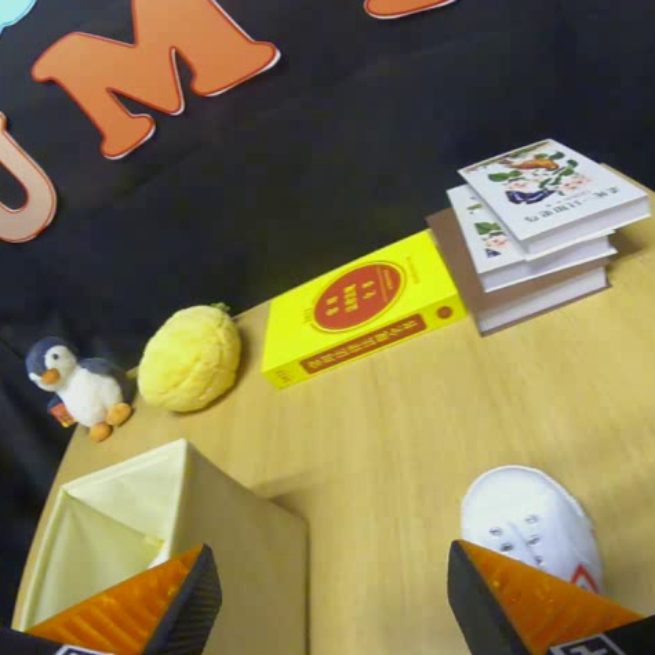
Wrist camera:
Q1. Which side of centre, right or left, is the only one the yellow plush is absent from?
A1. right

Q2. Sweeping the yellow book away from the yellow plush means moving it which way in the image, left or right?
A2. right

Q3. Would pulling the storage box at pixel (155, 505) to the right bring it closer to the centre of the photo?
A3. yes

